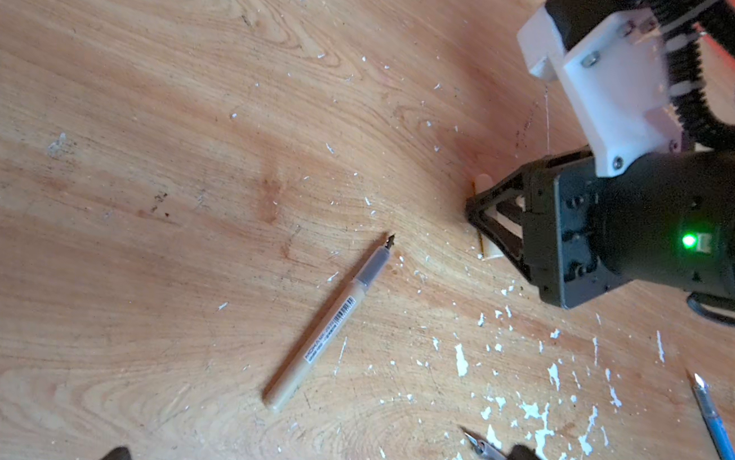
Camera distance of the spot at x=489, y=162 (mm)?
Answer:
About 320 millimeters
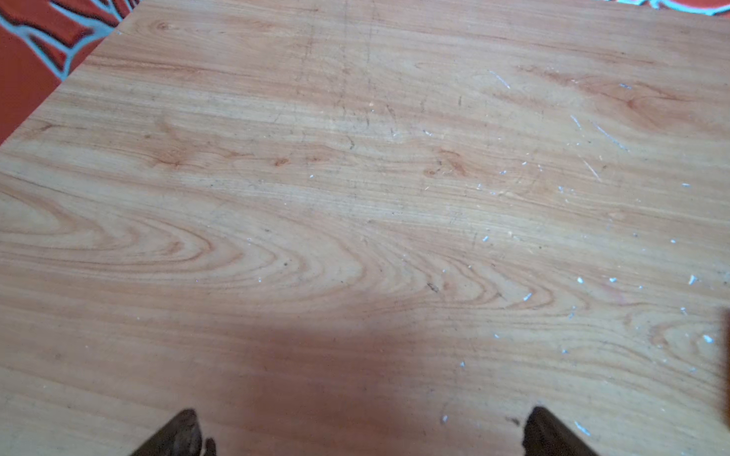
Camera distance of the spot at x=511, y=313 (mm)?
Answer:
About 174 millimeters
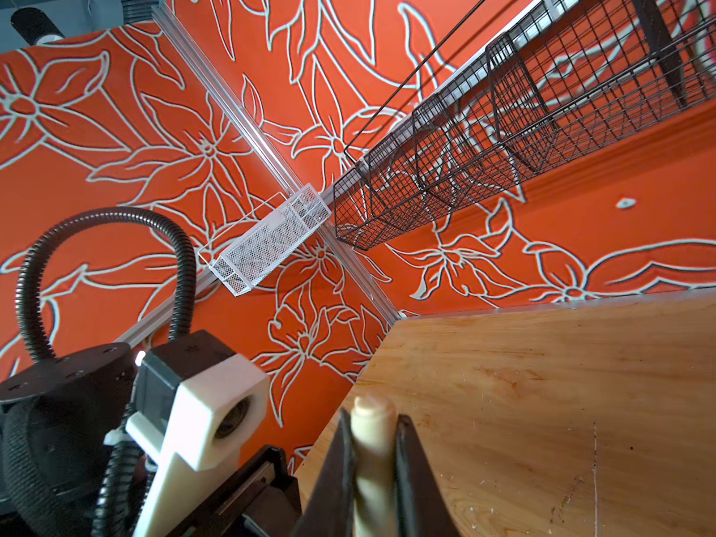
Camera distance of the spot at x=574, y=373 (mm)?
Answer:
About 404 millimeters
